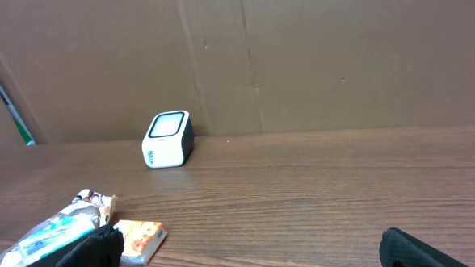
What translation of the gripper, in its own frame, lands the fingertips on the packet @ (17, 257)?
28.5 cm left, 18.1 cm down and 15.1 cm forward
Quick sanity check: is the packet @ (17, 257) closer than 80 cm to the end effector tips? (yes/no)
Yes
